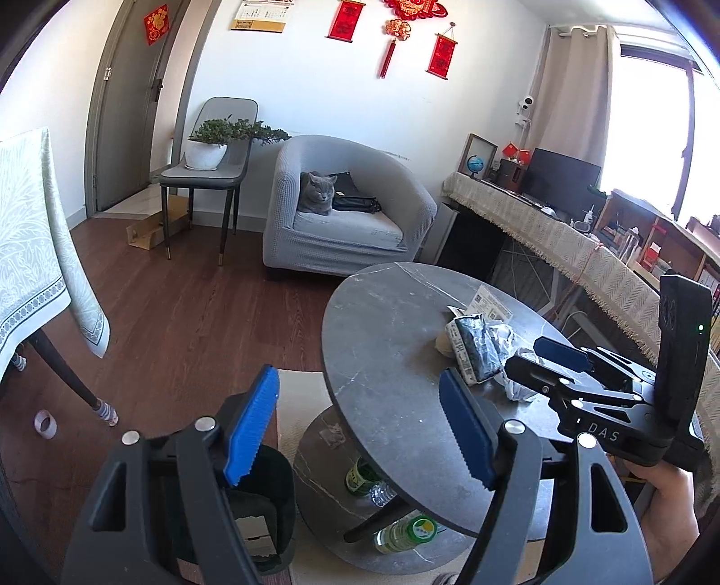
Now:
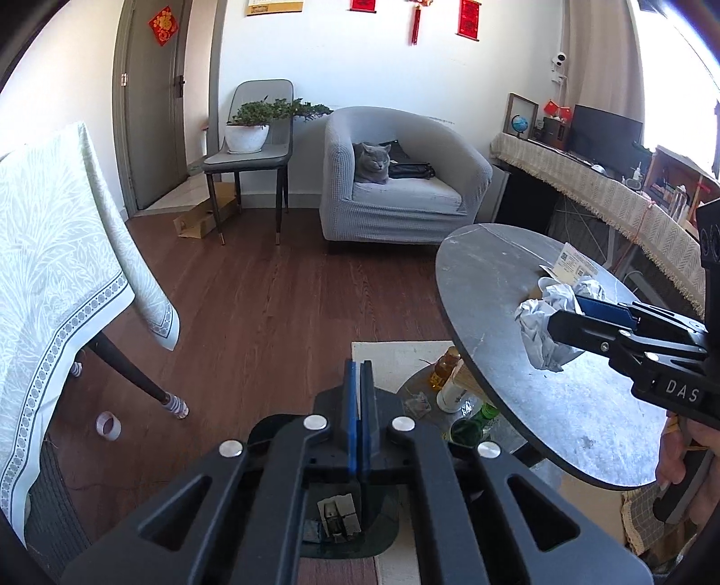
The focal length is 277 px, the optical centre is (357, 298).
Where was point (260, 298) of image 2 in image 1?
[195, 316]
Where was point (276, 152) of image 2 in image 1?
[229, 172]
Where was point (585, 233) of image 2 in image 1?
[531, 273]
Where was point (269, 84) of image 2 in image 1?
[235, 102]
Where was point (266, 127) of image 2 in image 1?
[223, 146]
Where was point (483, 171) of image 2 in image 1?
[427, 210]
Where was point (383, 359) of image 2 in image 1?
[307, 389]
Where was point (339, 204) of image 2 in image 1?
[279, 231]
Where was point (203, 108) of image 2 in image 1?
[173, 117]
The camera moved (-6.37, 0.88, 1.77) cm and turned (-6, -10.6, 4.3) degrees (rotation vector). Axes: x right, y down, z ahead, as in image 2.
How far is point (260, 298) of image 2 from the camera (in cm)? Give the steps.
Match in image 1: (195, 316)
Lens distortion: too large to triangulate
Depth by eye ~ 99.5 cm
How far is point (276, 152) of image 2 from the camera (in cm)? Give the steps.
Match in image 1: (229, 172)
Lens distortion: too large to triangulate
Depth by eye ~ 112.0 cm
